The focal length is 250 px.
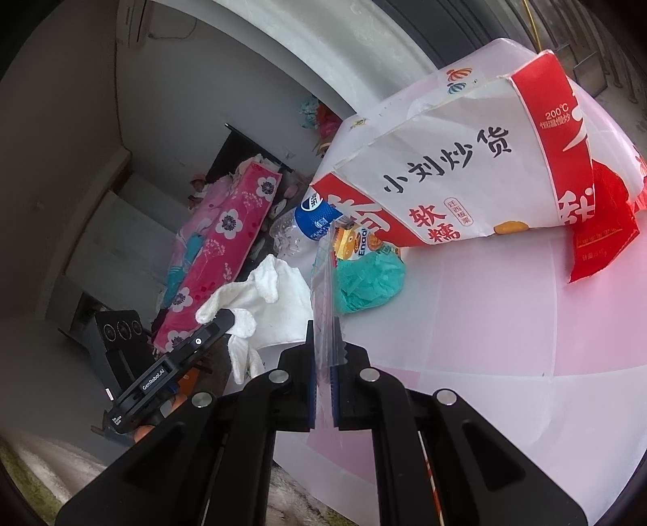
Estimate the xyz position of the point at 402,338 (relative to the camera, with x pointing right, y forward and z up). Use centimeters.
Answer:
(6.9, 19.6, -6.1)

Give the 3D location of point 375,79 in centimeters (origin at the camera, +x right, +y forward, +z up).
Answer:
(20.5, 73.0, 70.4)

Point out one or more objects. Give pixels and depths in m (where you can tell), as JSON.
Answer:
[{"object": "glove", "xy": [275, 308]}, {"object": "small snack wrapper", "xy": [356, 245], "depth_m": 0.300}, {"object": "teal crumpled wad", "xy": [370, 279], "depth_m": 0.220}, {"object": "red-and-white paper snack bag", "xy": [465, 170], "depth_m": 0.118}]

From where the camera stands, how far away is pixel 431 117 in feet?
0.324

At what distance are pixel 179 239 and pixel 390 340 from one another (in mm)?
2568

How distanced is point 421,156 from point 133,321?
1.046ft

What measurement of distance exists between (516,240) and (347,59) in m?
0.906

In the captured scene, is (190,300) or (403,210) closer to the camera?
(403,210)

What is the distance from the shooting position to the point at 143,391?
0.485 ft

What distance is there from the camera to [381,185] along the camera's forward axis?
0.503 feet

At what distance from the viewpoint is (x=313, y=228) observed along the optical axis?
32.2 cm

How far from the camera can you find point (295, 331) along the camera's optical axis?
0.707ft

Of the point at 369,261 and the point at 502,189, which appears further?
the point at 369,261

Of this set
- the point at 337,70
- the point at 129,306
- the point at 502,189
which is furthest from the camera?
the point at 129,306

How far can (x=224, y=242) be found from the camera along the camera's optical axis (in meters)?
2.006

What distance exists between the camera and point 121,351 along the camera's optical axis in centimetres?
17.7

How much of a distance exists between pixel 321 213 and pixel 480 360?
0.240 m

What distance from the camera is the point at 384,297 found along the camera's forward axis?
22.1cm
